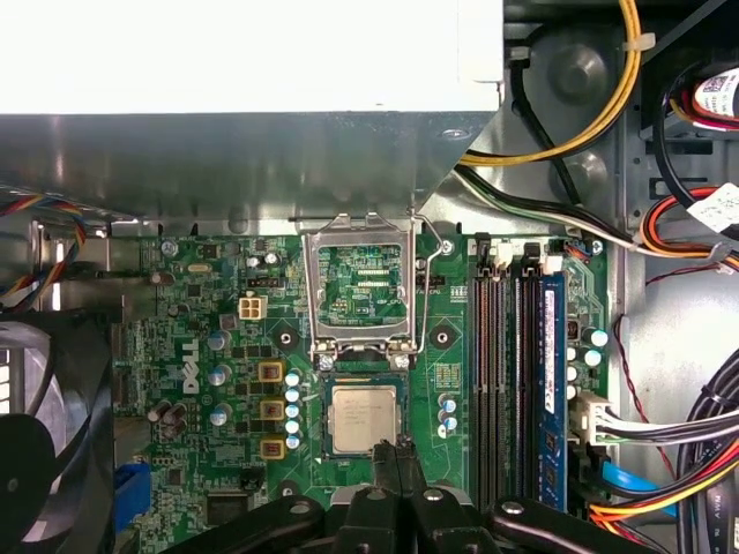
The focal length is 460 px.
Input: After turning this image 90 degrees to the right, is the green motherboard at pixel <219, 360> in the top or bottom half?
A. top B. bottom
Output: A.
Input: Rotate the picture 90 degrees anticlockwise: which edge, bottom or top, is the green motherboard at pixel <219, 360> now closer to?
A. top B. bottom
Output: B.
